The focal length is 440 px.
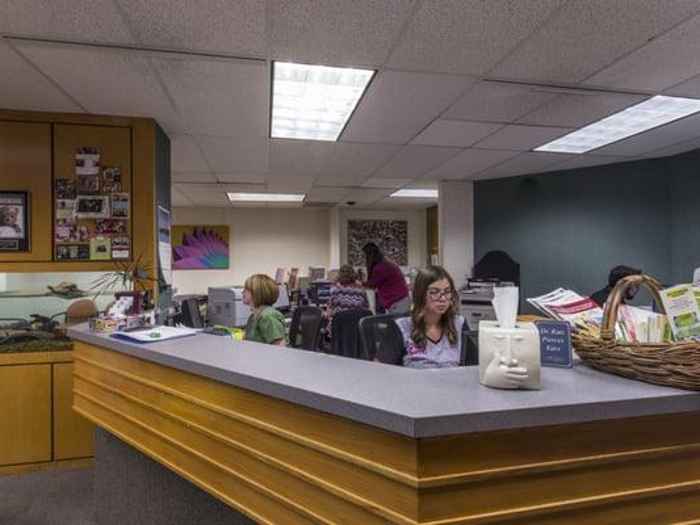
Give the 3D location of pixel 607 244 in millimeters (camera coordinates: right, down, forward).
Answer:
(2980, -206, 5185)

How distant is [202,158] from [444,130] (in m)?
2.45

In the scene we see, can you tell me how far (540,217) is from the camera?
555 centimetres

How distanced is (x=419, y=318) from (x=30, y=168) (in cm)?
285

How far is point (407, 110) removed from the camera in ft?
10.4

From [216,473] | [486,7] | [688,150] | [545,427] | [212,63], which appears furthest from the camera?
[688,150]

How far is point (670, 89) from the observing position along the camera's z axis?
2.90 metres

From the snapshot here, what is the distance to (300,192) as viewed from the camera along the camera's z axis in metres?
6.54

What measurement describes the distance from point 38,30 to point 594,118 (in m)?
3.63

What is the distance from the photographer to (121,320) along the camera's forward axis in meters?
2.00

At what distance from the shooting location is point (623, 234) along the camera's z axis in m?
5.08

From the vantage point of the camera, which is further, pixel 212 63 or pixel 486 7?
pixel 212 63

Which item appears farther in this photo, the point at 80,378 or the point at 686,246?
the point at 686,246

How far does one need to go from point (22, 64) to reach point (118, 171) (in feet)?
2.95

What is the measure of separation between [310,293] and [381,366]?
4.97m

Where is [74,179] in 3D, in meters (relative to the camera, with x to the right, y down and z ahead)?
(-1.97, -0.60, 3.07)

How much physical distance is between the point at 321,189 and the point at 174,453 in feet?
17.0

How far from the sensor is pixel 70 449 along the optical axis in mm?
2886

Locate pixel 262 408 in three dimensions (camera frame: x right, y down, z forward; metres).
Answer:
(-0.23, 0.38, 1.13)

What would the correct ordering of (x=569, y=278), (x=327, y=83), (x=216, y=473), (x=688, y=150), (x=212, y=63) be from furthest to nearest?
(x=569, y=278)
(x=688, y=150)
(x=327, y=83)
(x=212, y=63)
(x=216, y=473)

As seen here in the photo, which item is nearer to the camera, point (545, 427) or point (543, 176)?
point (545, 427)

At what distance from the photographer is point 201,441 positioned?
1.32 m

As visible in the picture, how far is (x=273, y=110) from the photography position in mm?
3266
